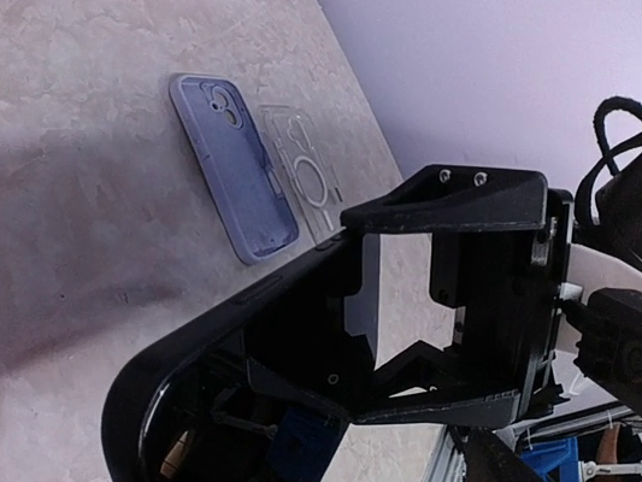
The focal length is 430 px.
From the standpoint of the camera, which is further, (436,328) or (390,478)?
(436,328)

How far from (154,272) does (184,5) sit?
26.0 cm

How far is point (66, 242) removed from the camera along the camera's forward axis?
7.39 inches

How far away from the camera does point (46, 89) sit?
198 mm

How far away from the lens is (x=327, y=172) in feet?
1.483

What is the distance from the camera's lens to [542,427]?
29.34 inches

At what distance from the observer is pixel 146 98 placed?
0.266 meters

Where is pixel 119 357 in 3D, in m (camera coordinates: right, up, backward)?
(-0.101, -0.058, -0.192)

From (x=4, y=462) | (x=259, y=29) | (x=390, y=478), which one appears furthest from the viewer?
(x=259, y=29)

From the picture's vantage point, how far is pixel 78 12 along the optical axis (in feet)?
0.755

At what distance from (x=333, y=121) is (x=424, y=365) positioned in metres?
0.389

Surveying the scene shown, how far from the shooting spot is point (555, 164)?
0.637 m

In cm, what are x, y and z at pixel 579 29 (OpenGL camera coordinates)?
(42.9, 35.6, -55.8)

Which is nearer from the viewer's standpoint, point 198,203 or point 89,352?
point 89,352

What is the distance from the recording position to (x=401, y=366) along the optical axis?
0.195m

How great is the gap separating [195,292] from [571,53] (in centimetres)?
68.4

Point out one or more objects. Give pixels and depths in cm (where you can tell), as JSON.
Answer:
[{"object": "lavender phone case", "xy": [235, 168], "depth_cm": 31.4}, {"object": "clear case", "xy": [301, 174]}]

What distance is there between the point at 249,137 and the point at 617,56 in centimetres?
62.2
